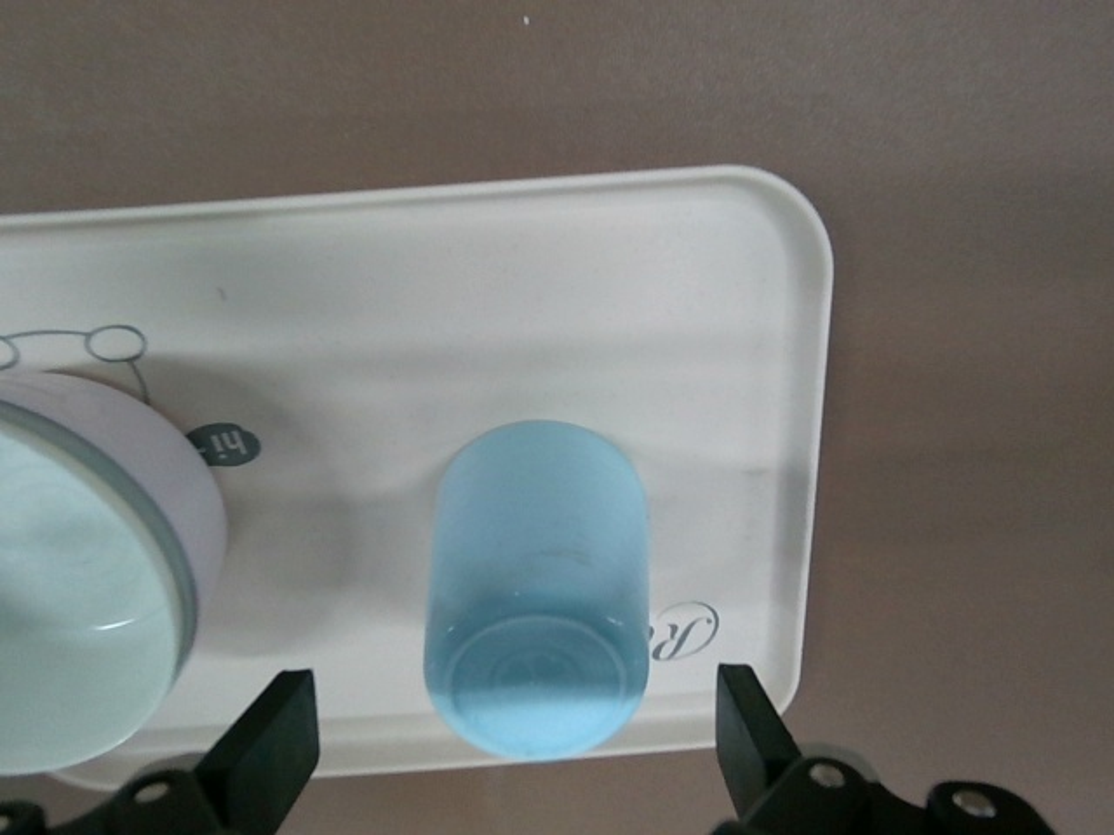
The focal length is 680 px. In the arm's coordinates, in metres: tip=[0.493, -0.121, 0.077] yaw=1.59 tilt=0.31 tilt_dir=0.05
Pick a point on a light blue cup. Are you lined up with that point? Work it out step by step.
Light blue cup: at (538, 607)
Where the gripper would land: (520, 679)
Gap right in the picture ≈ 0.005 m
Gap up in the picture ≈ 0.020 m
Picture right, in the arm's axes = (cos(yaw), sin(yaw)) = (cos(1.59), sin(1.59)) = (-0.019, 1.000)
Picture up, in the arm's axes = (-sin(yaw), cos(yaw)) = (-1.000, -0.019)
Move = gap right * picture right + gap up * picture up = 0.005 * (-0.019, 1.000) + 0.020 * (-1.000, -0.019) = (-0.020, 0.005) m
New position = tip + move = (0.493, -0.121) + (-0.020, 0.005) = (0.473, -0.116) m
Distance to move = sqrt((-0.020)^2 + 0.005^2) = 0.021 m
Lined up (within 0.02 m)? 0.021 >= 0.02, so no
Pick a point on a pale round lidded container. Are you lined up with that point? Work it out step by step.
Pale round lidded container: at (79, 583)
Where the gripper would land: (520, 679)
Gap right in the picture ≈ -0.153 m
Gap up in the picture ≈ -0.014 m (measured parallel to the ground, though from here the point appears above the landing spot)
Picture right, in the arm's axes = (cos(yaw), sin(yaw)) = (cos(1.59), sin(1.59)) = (-0.019, 1.000)
Picture up, in the arm's axes = (-sin(yaw), cos(yaw)) = (-1.000, -0.019)
Move = gap right * picture right + gap up * picture up = -0.153 * (-0.019, 1.000) + (-0.014) * (-1.000, -0.019) = (0.017, -0.153) m
New position = tip + move = (0.493, -0.121) + (0.017, -0.153) = (0.510, -0.274) m
Distance to move = sqrt(0.017^2 + (-0.153)^2) = 0.154 m
Lined up (within 0.02 m)? 0.154 >= 0.02, so no
